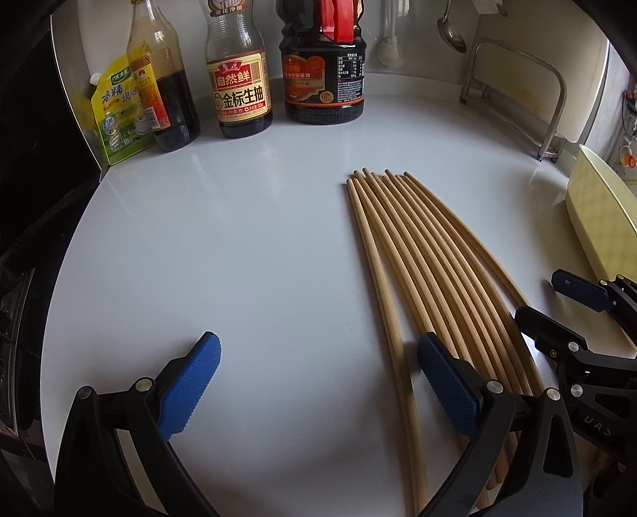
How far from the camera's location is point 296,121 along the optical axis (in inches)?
10.39

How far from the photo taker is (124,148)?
0.826ft

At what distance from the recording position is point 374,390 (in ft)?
0.34

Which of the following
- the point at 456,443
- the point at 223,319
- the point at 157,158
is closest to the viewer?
the point at 456,443

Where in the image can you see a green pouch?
(116, 115)

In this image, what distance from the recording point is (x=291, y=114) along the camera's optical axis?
25.7 cm

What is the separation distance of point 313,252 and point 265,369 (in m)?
0.07

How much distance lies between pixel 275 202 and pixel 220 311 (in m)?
0.09

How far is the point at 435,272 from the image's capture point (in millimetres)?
134

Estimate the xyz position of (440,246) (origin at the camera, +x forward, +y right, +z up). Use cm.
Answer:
(14.6, 8.0, 1.3)

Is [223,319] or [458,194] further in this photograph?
[458,194]

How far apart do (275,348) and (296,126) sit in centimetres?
24.7

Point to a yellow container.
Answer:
[597, 214]

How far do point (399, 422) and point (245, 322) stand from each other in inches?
3.72

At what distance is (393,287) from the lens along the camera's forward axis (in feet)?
0.44

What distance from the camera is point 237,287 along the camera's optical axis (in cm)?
13.8

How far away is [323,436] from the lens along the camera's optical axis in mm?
92

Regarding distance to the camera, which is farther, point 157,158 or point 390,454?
point 157,158

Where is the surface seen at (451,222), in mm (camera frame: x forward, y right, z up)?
(161, 99, 32)

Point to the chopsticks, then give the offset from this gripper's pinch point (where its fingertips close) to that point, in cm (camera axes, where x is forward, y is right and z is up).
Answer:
(421,271), offset (0.6, 6.2, 3.2)
